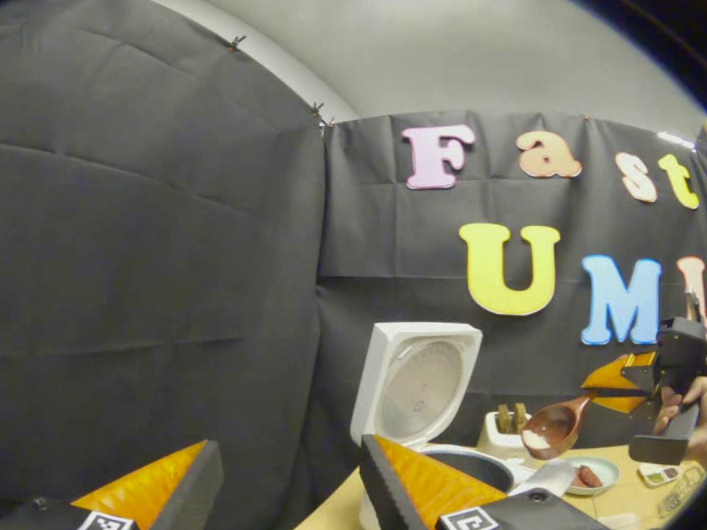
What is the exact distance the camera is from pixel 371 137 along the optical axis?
1.337 metres

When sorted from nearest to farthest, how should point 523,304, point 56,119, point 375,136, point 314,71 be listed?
point 56,119 → point 523,304 → point 375,136 → point 314,71

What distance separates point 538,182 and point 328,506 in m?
1.257

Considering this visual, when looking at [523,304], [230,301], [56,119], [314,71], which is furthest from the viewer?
[314,71]

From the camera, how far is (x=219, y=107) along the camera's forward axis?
80.6 cm

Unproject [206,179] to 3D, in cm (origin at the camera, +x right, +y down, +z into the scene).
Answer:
(-37.3, -26.9, 75.4)

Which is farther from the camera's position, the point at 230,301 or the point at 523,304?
the point at 523,304

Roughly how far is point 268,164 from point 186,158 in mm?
361

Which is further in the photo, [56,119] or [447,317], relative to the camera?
[447,317]

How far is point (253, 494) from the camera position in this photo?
0.750 meters

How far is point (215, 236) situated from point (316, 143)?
0.824 m

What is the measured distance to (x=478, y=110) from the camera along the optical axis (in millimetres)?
1167

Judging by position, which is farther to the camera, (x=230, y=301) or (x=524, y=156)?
(x=524, y=156)

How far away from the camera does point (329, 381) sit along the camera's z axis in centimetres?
106.9

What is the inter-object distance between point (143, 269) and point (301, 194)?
2.401ft

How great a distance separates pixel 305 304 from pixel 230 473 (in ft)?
2.316

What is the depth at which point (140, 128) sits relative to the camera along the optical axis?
1.805 feet

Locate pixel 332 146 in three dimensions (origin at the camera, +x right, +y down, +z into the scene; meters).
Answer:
(-0.073, -0.630, 1.405)

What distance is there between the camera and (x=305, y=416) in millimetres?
1063

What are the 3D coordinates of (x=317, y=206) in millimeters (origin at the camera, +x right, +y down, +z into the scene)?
(-139, -271, 1275)

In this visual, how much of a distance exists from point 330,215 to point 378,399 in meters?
0.976

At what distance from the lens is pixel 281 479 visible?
87.6 centimetres

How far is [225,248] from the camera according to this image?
2.643 ft
